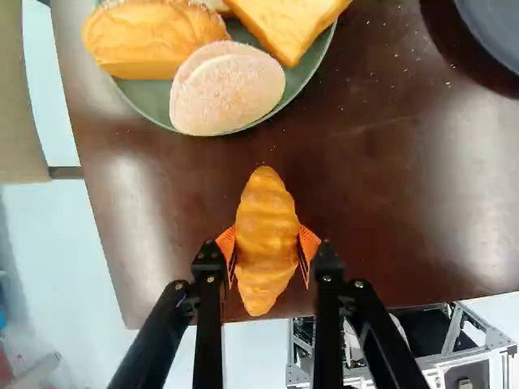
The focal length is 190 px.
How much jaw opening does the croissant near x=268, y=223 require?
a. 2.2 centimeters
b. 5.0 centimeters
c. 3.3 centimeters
b. 5.0 centimeters
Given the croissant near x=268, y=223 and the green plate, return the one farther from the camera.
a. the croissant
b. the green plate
b. the green plate
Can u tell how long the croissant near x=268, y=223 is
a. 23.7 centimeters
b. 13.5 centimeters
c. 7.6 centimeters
b. 13.5 centimeters
